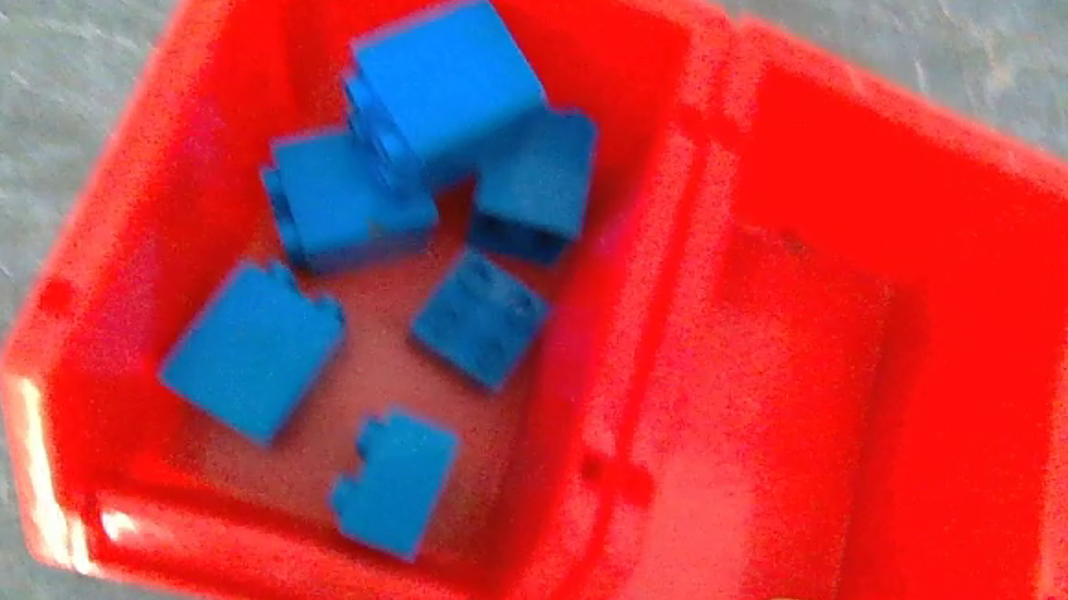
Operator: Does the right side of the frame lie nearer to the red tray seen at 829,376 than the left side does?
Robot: yes
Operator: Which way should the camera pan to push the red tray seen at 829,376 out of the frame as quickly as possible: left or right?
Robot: left
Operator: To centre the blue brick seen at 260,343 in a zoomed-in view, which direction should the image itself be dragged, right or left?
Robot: right
